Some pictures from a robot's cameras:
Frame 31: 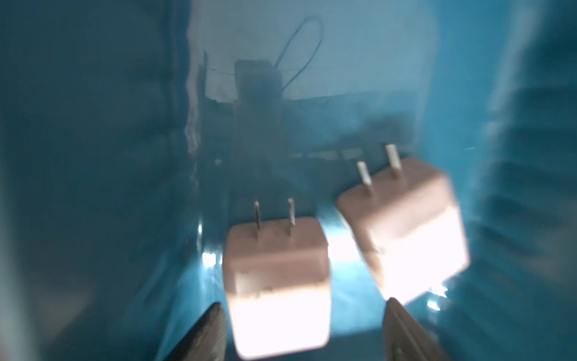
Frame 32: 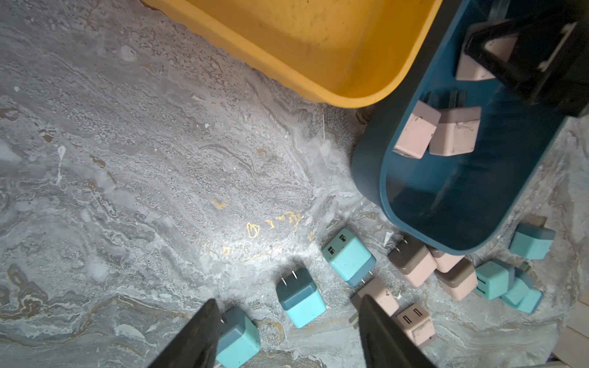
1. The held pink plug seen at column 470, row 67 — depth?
8.0 in.
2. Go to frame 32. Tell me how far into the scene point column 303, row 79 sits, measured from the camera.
5.0 in.
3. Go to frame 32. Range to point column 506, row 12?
8.1 in.
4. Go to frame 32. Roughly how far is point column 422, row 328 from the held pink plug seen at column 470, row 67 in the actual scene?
11.7 in.
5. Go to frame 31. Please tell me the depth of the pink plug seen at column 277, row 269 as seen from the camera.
3.7 in.
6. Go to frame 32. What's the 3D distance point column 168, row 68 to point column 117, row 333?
9.2 in.
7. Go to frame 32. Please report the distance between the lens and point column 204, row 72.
6.7 in.
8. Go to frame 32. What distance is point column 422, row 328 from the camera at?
10.8 in.
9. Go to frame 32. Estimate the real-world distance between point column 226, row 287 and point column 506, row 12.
15.2 in.
